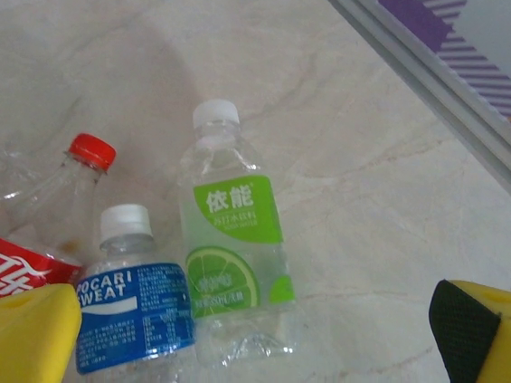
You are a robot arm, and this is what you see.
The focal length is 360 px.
From the camera's view, which way should the gripper move to get away from the blue-label bottle at (x=131, y=311): left or right?
Options: left | right
right
If the frame were rotated by two half-turns, where would the blue-label bottle at (x=131, y=311) sit relative to the lime-label bottle at (x=235, y=247), right or left?
Options: left | right
left
